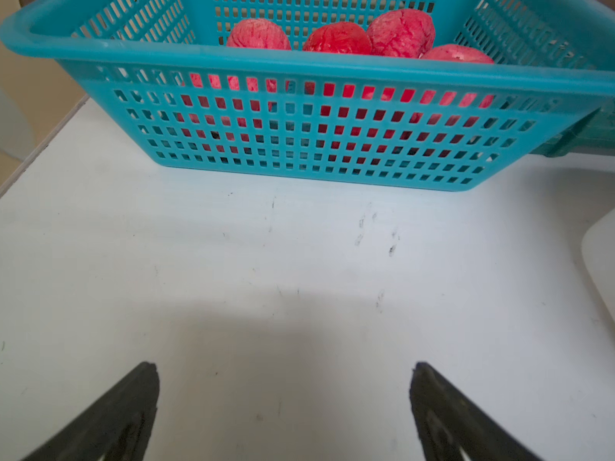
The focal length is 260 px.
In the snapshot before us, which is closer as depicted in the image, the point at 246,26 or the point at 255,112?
the point at 255,112

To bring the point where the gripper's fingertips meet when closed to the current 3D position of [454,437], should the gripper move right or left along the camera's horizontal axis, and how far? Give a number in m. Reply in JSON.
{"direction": "right", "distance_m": 0.049}

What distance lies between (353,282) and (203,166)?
0.15 metres

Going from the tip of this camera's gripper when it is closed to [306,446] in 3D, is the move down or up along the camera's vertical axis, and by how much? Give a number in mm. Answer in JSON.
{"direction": "down", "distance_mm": 52}

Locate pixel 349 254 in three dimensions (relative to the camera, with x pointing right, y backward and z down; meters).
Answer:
(0.029, -0.190, 0.016)

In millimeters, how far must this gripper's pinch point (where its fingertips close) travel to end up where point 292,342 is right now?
61

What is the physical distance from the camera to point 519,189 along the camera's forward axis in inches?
9.41

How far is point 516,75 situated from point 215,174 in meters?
0.20

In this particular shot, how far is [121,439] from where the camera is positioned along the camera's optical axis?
74 mm

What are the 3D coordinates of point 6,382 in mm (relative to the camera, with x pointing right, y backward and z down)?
(-167, -128, 79)

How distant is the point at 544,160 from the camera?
26.2cm

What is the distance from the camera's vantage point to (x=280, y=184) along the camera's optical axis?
0.22 meters

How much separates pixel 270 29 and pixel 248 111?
0.397ft

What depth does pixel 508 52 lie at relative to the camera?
9.04 inches

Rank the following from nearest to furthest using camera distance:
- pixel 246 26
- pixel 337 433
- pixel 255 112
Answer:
pixel 337 433 → pixel 255 112 → pixel 246 26

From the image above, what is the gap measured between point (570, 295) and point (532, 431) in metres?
0.09

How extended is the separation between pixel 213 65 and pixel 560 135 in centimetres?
29.0

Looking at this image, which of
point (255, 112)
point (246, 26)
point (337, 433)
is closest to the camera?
point (337, 433)

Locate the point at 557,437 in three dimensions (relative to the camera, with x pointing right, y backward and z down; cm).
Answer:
(12.7, -14.4, 9.9)

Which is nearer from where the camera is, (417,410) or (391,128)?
(417,410)

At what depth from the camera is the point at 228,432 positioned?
129mm

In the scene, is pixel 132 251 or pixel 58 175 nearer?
pixel 132 251

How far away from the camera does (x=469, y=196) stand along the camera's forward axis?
0.755ft

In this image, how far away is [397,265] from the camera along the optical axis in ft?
0.62

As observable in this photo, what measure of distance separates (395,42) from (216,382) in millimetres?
303

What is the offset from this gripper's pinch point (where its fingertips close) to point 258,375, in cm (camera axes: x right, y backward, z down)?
(-2.0, -4.9, 2.7)

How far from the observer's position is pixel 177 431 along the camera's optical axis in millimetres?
127
